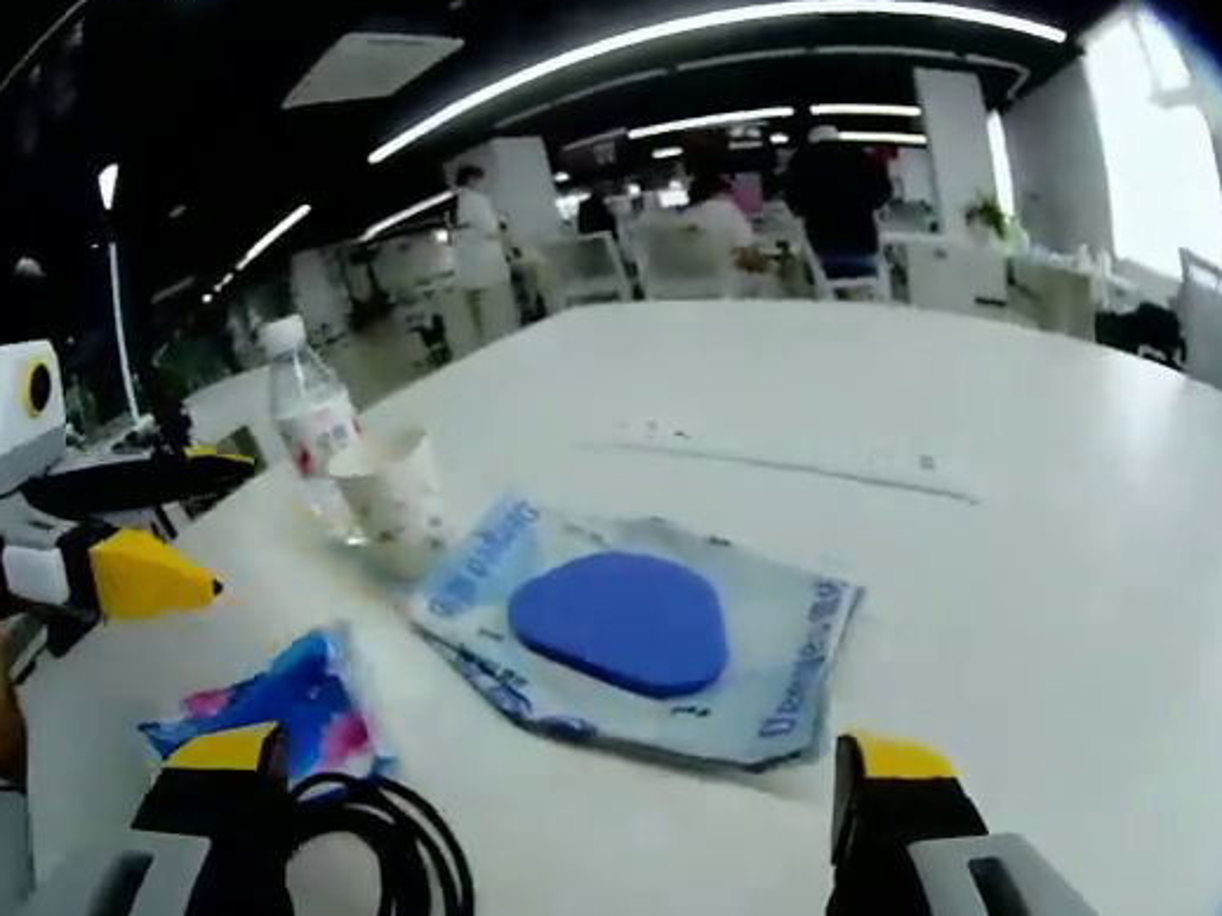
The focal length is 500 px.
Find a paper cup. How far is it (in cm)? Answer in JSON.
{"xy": [384, 476], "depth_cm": 26.2}
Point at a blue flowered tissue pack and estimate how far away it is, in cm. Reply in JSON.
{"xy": [761, 717], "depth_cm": 16.1}
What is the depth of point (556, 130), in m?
4.448
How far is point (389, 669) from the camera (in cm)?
24.4
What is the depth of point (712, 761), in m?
0.163
